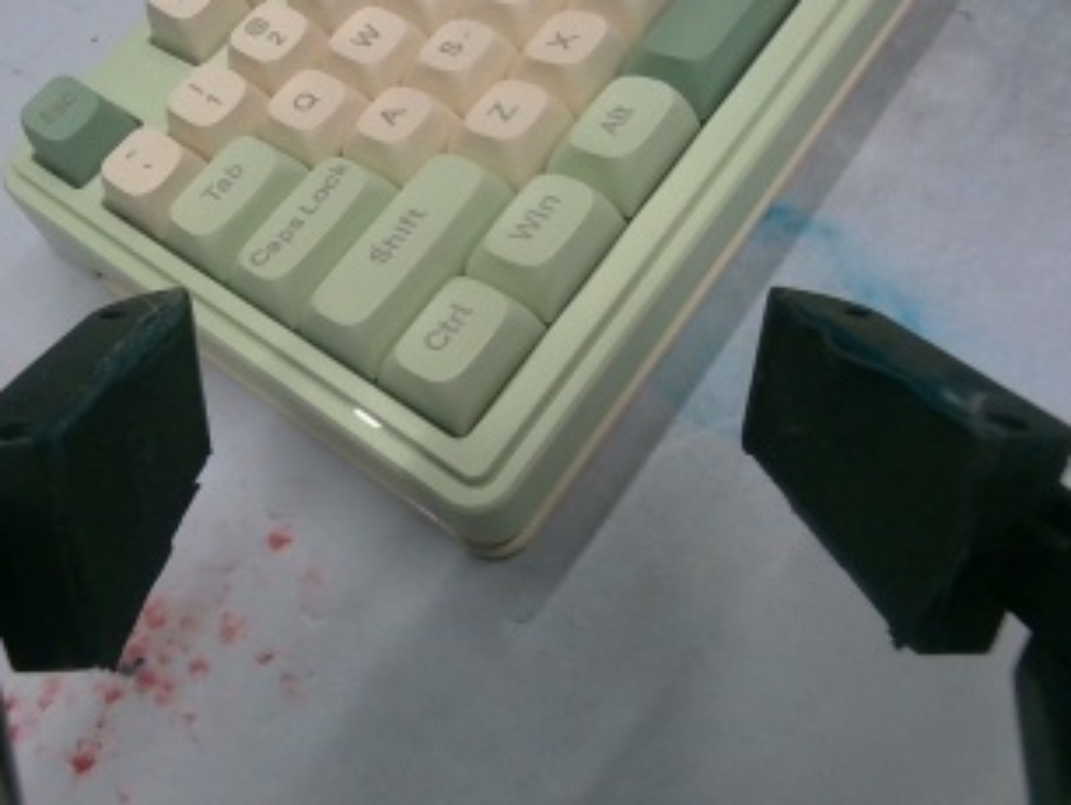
The distance separating the Ctrl key at (470, 337) and the keyboard at (439, 162) is roughly four centimetres.
Seen from the camera, the keyboard lies at a depth of thirteen centimetres.
